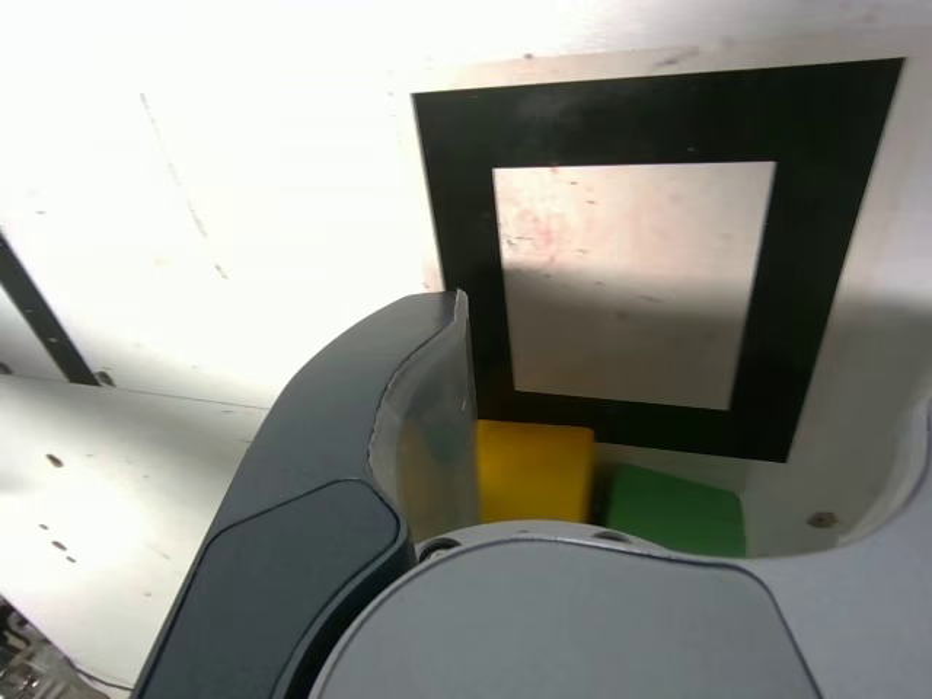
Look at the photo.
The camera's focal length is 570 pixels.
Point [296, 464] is 88 millimetres above the table.
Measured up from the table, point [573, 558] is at 97 millimetres.
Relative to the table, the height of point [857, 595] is 94 millimetres.
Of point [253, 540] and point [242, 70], point [253, 540] is higher.
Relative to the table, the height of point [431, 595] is 104 millimetres.
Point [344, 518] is 95 millimetres above the table.
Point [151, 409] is 0 millimetres above the table.
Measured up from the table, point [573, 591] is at 101 millimetres.
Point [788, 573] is 93 millimetres above the table.
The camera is 132 millimetres above the table.
